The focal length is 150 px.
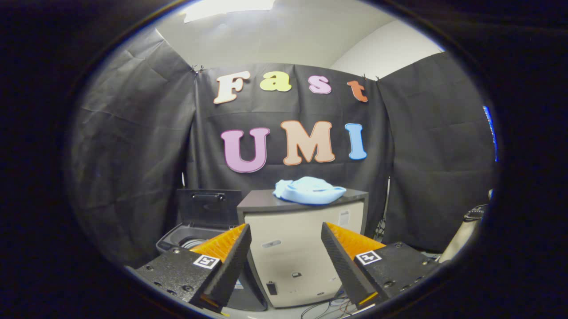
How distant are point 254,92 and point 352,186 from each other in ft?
3.24

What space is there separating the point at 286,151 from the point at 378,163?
0.66 meters

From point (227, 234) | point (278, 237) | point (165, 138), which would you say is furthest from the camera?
point (165, 138)

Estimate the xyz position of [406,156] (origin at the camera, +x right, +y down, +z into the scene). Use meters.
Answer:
(0.859, -0.077, 0.800)

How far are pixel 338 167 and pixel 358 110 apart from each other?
539 mm

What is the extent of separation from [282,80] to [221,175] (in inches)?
34.11

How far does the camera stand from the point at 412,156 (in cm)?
74.9

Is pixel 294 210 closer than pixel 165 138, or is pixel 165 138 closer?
pixel 294 210

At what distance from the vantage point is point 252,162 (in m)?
0.84

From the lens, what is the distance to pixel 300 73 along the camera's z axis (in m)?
0.91

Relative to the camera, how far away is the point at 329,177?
2.887ft

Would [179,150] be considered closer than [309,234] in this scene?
No

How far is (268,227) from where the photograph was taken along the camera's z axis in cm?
28.8

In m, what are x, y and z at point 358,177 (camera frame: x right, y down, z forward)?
(0.470, 0.096, 0.893)

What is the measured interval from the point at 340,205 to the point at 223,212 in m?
0.54

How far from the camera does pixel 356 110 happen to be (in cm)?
93.4

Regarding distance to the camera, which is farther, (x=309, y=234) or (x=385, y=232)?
(x=385, y=232)

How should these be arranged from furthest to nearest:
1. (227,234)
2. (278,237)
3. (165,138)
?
(165,138) > (278,237) > (227,234)

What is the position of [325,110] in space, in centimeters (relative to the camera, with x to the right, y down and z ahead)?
(25.0, -43.0, 89.8)

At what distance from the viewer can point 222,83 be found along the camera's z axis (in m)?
0.85

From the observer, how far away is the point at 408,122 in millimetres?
766

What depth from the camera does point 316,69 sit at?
0.93 metres

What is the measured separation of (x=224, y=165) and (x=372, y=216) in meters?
1.13
